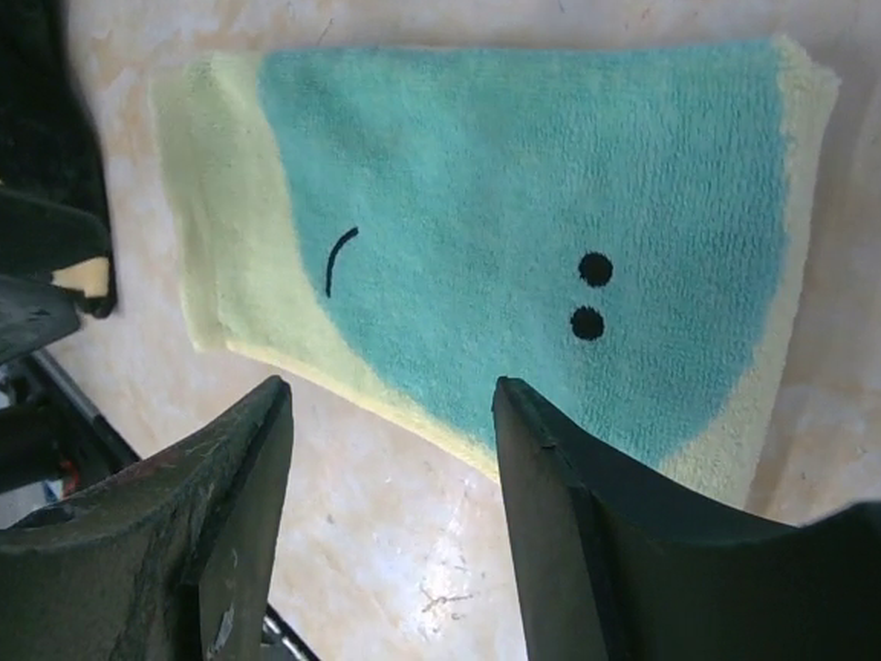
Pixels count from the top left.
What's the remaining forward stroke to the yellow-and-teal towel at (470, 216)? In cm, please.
6.2
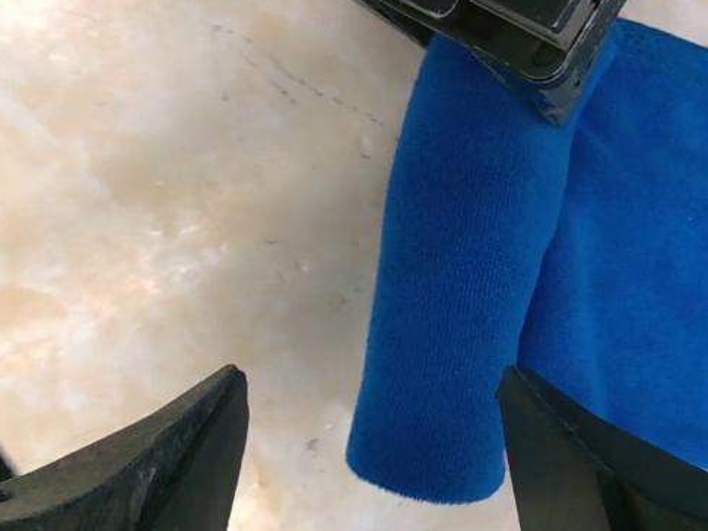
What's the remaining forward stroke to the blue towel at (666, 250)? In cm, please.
6.9
